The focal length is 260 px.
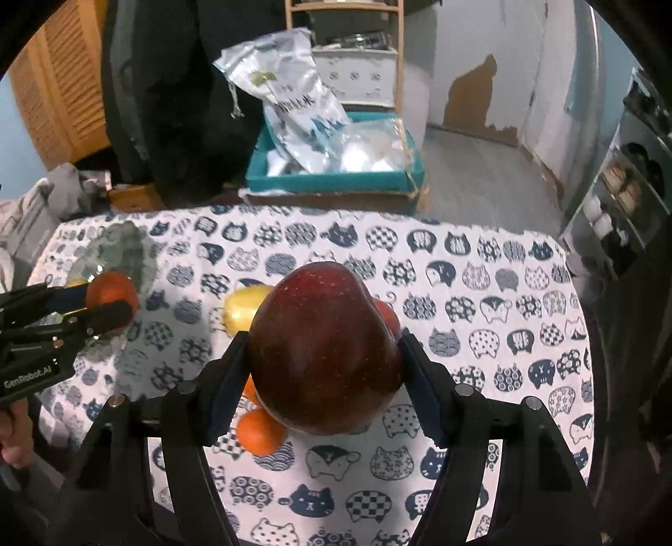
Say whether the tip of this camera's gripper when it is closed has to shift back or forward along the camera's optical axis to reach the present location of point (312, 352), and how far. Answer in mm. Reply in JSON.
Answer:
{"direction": "back", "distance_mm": 42}

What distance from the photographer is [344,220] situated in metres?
0.337

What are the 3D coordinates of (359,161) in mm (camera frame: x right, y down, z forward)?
(68, -218, 476)

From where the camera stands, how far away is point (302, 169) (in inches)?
20.11

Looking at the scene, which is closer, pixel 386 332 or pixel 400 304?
pixel 386 332

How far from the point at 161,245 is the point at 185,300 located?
4.69 inches

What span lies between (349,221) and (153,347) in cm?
29.2

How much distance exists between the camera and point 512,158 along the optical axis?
115.4cm

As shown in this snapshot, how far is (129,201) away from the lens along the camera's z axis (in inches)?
31.39

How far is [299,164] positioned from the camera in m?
0.504

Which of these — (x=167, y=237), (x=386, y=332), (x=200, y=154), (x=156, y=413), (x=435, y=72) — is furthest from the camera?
(x=435, y=72)

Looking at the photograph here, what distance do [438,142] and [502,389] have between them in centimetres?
138.6

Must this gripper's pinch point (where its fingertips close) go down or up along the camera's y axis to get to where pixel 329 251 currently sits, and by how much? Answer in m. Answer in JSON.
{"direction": "up", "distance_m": 0.061}

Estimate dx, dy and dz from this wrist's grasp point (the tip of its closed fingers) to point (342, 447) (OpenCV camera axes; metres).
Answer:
(0.016, 0.129, 0.074)

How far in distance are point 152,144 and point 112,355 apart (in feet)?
1.591

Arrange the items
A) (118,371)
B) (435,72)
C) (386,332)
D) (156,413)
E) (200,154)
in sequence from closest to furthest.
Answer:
(156,413)
(386,332)
(118,371)
(200,154)
(435,72)

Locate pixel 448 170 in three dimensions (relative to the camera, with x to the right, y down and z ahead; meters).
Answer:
(0.583, -0.477, 1.059)

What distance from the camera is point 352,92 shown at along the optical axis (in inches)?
22.40

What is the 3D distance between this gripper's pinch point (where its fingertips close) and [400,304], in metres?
0.182

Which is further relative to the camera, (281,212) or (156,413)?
(281,212)

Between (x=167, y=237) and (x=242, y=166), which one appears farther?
(x=242, y=166)

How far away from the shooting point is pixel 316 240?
1.074 feet

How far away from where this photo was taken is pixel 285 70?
0.431 m

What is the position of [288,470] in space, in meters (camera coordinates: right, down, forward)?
(-0.033, 0.184, 0.187)

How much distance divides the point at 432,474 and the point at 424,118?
1.128 metres

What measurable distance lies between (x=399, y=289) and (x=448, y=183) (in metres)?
0.931

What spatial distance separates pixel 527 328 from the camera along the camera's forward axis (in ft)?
0.796
